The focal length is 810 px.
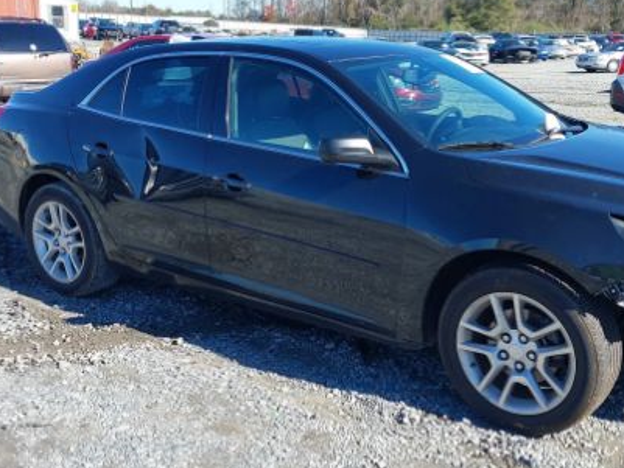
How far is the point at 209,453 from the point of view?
3.47 m

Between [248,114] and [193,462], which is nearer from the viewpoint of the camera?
[193,462]

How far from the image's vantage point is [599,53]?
36.2 m

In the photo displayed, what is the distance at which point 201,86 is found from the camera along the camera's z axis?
177 inches

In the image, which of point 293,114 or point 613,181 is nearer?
point 613,181

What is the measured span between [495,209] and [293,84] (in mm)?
1342

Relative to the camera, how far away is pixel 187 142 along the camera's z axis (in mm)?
4475

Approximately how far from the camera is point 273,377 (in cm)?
415

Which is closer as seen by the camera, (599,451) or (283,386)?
(599,451)

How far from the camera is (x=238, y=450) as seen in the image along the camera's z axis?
3491 mm

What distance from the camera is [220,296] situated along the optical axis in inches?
177

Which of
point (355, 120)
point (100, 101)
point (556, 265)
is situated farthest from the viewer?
point (100, 101)

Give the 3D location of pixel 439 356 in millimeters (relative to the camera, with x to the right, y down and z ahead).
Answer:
(649, 623, 4132)

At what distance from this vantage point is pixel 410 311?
3739 millimetres

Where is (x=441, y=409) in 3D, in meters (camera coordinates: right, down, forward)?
(0.60, 0.82, 3.79)

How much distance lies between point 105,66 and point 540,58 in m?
48.2

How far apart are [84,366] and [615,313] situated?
2.65 meters

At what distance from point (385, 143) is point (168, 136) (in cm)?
139

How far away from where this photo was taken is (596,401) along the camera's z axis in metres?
3.38

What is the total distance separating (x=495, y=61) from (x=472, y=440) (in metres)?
44.7

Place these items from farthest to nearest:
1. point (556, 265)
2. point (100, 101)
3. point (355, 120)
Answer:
1. point (100, 101)
2. point (355, 120)
3. point (556, 265)

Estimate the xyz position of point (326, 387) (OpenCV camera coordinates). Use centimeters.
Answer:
(7, 76, 403)

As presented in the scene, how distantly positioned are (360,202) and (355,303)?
50cm
